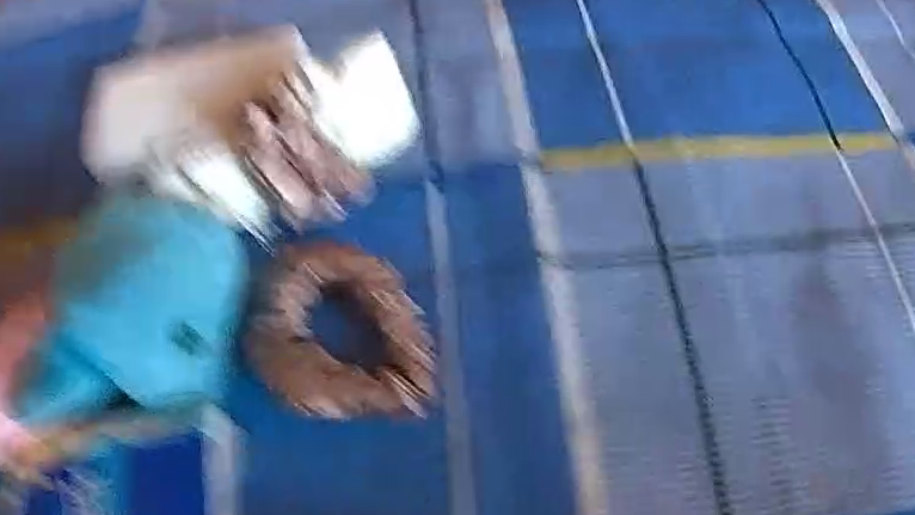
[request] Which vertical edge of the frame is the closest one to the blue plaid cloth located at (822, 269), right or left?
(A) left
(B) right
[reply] (B) right
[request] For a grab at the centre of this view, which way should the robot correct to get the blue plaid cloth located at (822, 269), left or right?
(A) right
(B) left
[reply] (A) right
